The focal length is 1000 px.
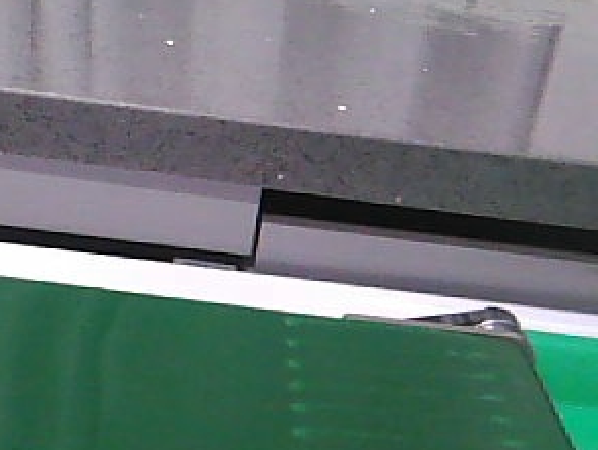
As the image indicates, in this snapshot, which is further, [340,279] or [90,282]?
[340,279]

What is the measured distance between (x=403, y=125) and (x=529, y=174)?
77 millimetres

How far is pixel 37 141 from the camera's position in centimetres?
56.1

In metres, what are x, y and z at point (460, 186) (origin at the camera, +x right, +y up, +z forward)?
(0.091, 0.021, 0.581)

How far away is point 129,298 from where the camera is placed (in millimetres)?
401

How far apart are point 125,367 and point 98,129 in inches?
9.36

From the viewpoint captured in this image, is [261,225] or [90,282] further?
[261,225]

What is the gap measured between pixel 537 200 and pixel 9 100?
0.30 m

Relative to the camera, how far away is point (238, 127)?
56.4cm

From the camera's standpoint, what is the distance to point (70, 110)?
21.86 inches

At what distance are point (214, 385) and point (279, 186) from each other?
0.788ft

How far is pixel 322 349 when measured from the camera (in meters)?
0.39

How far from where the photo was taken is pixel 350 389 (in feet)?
1.19

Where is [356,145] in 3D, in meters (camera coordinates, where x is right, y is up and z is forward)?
(0.032, 0.044, 0.570)

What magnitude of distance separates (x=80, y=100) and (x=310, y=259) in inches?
6.63

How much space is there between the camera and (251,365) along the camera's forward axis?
36.9 centimetres

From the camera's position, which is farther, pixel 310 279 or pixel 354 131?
pixel 310 279

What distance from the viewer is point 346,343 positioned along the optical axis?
1.296 feet

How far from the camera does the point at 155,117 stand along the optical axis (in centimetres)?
55.9

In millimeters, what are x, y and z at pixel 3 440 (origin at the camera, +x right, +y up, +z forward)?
(-92, -67, 302)

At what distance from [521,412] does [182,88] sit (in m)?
0.32
